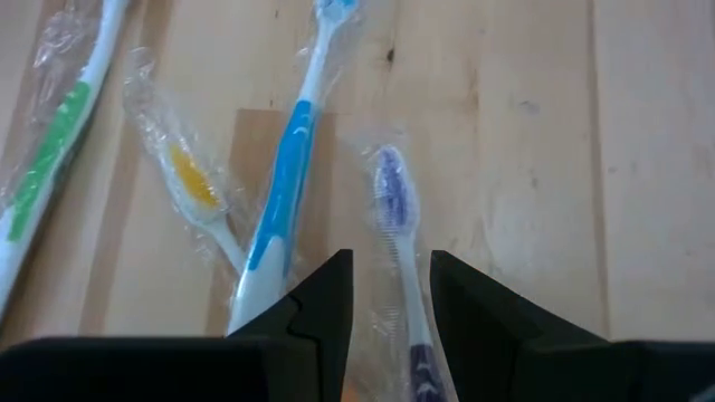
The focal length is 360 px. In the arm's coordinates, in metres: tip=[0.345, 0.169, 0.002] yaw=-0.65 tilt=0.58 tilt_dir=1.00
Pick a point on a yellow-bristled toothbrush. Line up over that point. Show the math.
Yellow-bristled toothbrush: at (194, 189)
Where the gripper would land: (390, 265)
Error right in the image ≈ -0.071 m
Error up in the image ≈ 0.027 m
Image right, in the arm's axes = (cos(yaw), sin(yaw)) = (cos(-0.65), sin(-0.65)) = (0.796, -0.605)
Image up, in the arm's axes = (-sin(yaw), cos(yaw)) = (0.605, 0.796)
Move = error right · image right + error up · image up = -0.071 · (0.796, -0.605) + 0.027 · (0.605, 0.796) = (-0.040, 0.064) m
Target = tip + move = (0.345, 0.169) + (-0.040, 0.064) = (0.305, 0.233) m
Distance to move = √((-0.040)² + 0.064²) = 0.075 m
Lined up before the move (within 0.02 m)? 0.075 ≥ 0.02, so no
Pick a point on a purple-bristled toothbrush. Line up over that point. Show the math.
Purple-bristled toothbrush: at (393, 188)
Where the gripper would land: (390, 265)
Error right in the image ≈ 0.001 m
Error up in the image ≈ 0.027 m
Image right, in the arm's axes = (cos(yaw), sin(yaw)) = (cos(-0.65), sin(-0.65)) = (0.796, -0.605)
Image up, in the arm's axes = (-sin(yaw), cos(yaw)) = (0.605, 0.796)
Move = error right · image right + error up · image up = 0.001 · (0.796, -0.605) + 0.027 · (0.605, 0.796) = (0.017, 0.021) m
Target = tip + move = (0.345, 0.169) + (0.017, 0.021) = (0.362, 0.190) m
Distance to move = √(0.017² + 0.021²) = 0.027 m
Lined up before the move (within 0.02 m)? 0.027 ≥ 0.02, so no
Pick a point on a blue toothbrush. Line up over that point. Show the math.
Blue toothbrush: at (259, 290)
Where the gripper would land: (390, 265)
Error right in the image ≈ -0.043 m
Error up in the image ≈ -0.008 m
Image right, in the arm's axes = (cos(yaw), sin(yaw)) = (cos(-0.65), sin(-0.65)) = (0.796, -0.605)
Image up, in the arm's axes = (-sin(yaw), cos(yaw)) = (0.605, 0.796)
Move = error right · image right + error up · image up = -0.043 · (0.796, -0.605) + (-0.008) · (0.605, 0.796) = (-0.039, 0.020) m
Target = tip + move = (0.345, 0.169) + (-0.039, 0.020) = (0.306, 0.189) m
Distance to move = √((-0.039)² + 0.020²) = 0.044 m
Lined up before the move (within 0.02 m)? 0.044 ≥ 0.02, so no
